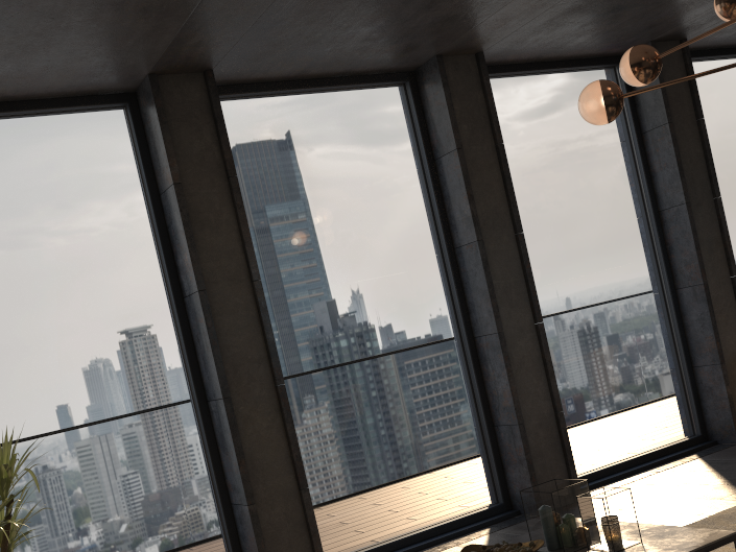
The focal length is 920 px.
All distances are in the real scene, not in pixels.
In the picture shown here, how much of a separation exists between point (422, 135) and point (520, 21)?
0.92m

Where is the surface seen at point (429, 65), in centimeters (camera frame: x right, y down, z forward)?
(39, -134, 612)

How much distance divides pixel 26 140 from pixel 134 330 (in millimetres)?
1164

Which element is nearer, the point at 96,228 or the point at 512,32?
the point at 96,228

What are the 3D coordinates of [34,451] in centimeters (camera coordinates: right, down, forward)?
(-175, 92, 470)

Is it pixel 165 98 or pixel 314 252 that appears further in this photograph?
pixel 314 252

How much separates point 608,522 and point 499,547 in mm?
510

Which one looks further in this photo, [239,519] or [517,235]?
[517,235]

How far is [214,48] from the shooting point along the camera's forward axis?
16.3ft

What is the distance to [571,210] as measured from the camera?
22.3ft

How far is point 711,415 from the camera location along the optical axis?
6.99 m

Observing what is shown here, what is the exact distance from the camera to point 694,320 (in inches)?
276

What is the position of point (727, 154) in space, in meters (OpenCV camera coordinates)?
(2.87, -0.95, 7.70)

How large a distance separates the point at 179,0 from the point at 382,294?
233cm

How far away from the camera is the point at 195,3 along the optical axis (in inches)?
171

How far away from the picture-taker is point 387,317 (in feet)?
19.3

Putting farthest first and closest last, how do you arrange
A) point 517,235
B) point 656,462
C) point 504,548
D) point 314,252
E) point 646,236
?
point 646,236, point 656,462, point 517,235, point 314,252, point 504,548

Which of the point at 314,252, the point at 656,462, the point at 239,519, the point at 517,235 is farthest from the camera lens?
the point at 656,462

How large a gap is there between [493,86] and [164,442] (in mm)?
3394

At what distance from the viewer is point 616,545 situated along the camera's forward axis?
11.6 ft

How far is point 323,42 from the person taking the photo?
5.28m

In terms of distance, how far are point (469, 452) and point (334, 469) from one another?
1.00 metres

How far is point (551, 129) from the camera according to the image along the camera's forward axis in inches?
269
